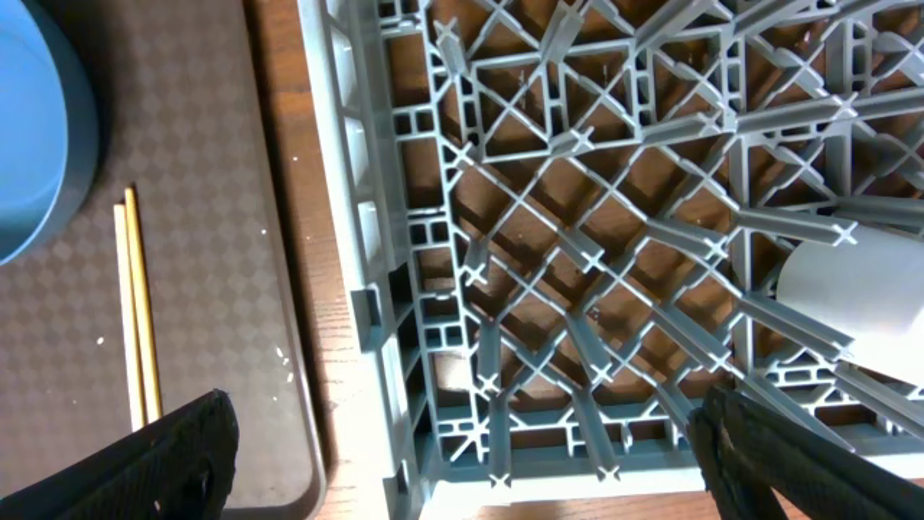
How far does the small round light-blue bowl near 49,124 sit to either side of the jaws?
27.1 cm left.
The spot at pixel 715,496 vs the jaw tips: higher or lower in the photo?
Lower.
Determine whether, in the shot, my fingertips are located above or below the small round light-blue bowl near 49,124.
Below.
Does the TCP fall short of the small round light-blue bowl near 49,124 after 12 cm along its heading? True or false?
True.
